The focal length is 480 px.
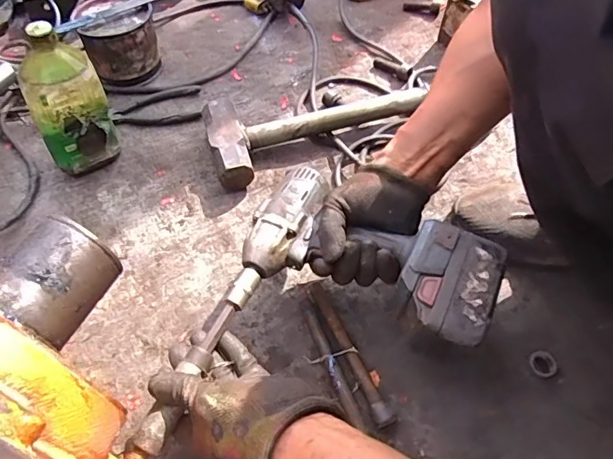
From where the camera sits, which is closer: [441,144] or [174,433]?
[174,433]

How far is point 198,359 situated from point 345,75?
52.8 cm

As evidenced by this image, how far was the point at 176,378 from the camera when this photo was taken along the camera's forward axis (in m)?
0.398

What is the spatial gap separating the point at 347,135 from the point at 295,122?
0.297 feet

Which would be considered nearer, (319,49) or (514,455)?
(514,455)

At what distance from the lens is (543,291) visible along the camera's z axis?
1.874 feet

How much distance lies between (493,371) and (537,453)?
0.080 meters

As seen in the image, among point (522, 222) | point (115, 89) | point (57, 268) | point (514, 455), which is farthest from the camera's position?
point (115, 89)

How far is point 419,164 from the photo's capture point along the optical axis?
502 millimetres

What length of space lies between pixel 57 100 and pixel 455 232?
1.572ft

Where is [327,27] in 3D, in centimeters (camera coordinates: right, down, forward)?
(3.7, -37.1, 85.8)

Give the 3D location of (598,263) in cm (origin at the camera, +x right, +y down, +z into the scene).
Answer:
(27.2, 3.1, 47.4)

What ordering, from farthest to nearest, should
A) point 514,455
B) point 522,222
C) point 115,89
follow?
point 115,89 > point 522,222 > point 514,455

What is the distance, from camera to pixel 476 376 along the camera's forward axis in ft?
1.724

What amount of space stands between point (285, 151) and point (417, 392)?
361 mm

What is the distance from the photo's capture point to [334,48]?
32.05 inches

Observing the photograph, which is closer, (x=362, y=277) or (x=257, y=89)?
(x=362, y=277)

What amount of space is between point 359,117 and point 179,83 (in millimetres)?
306

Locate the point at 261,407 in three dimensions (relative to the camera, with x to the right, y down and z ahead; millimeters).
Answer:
(-34, 129, 351)

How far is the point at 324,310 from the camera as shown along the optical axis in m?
0.544

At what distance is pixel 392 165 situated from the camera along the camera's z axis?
1.662 feet

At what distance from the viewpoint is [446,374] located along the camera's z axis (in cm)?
52.4

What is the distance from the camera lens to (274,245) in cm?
48.1
